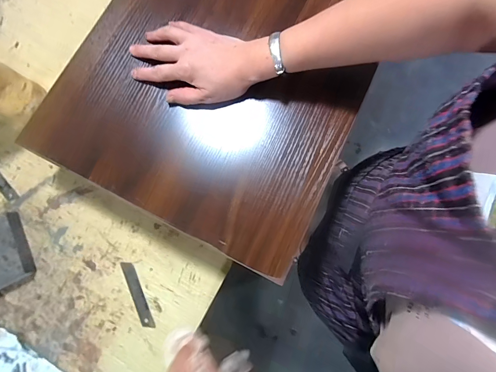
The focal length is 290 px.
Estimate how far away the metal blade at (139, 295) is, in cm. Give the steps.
Edges: (125, 262), (149, 328)
True size ≈ 10.1 cm
Size in pixels = √((149 - 125)² + (328 - 262)²) = 70 px
Depth = focal length · true size / size in pixels = 290 · 10.1 / 70 = 41.8 cm
